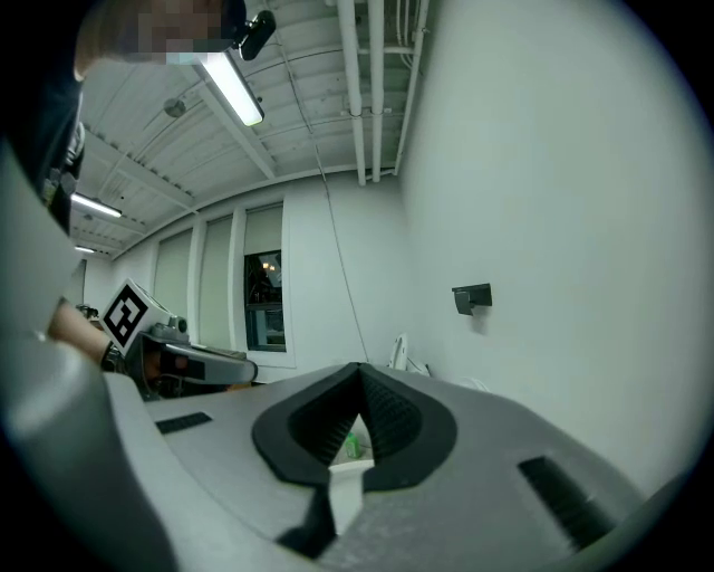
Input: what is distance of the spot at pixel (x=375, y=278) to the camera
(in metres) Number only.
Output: 1.87
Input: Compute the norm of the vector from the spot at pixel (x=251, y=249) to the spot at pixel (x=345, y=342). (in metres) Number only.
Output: 1.89
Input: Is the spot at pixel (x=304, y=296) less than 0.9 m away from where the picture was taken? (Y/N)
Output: N
